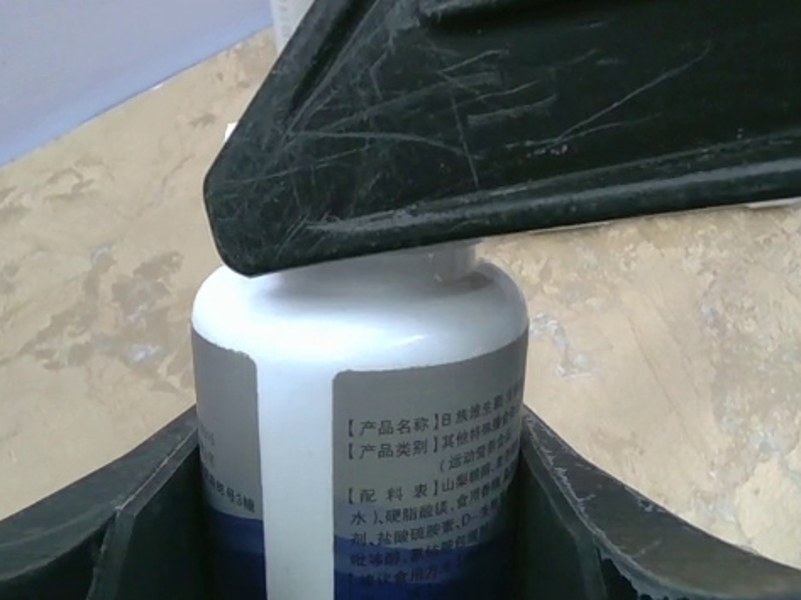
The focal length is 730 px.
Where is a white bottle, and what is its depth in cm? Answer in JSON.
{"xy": [361, 351], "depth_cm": 9.0}
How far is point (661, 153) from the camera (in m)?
0.073
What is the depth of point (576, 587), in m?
0.082
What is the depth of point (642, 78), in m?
0.073
